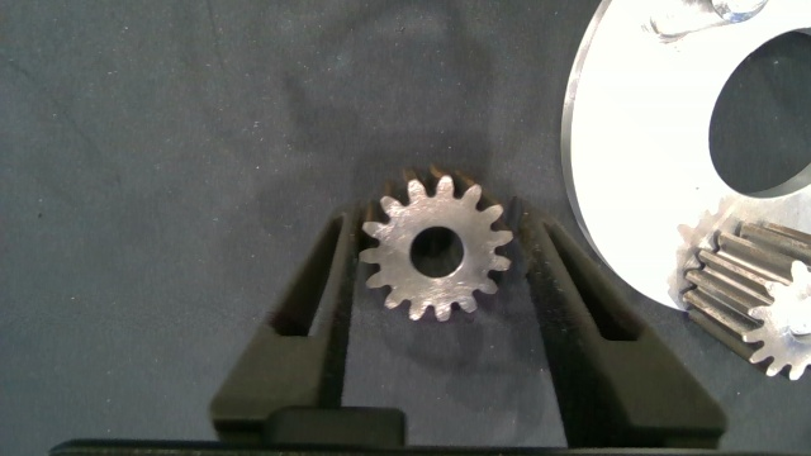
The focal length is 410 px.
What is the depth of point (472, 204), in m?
0.117
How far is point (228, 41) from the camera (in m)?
0.116
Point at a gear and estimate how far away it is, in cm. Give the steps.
Location: (446, 213)
Edges: (431, 306), (442, 176)
Apparent size = √((442 − 431)² + (306 − 176)²) = 130 px
Physical size ≈ 4.0 cm
Distance = focal length × physical size ÷ apparent size = 410 × 4.0 ÷ 130 = 12.6 cm
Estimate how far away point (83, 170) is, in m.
0.123
